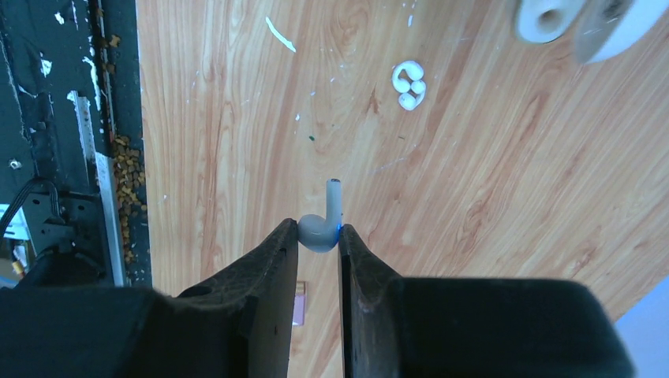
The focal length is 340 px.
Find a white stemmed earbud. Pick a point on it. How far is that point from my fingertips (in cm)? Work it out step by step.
Where the fingertips would meet: at (317, 228), depth ≈ 14.9 cm
White stemmed earbud: at (316, 228), depth ≈ 14.1 cm
Forward = object depth - fingertip depth = 14.1 - 14.9 = -0.8 cm
Right of the fingertips ≈ 0.0 cm
Down from the fingertips ≈ -0.1 cm
Distance = √(forward² + right² + down²) = √((-0.8)² + 0.0² + (-0.1)²) = 0.8 cm
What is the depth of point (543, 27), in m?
0.125
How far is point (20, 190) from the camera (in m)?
0.325
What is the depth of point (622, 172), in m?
0.379
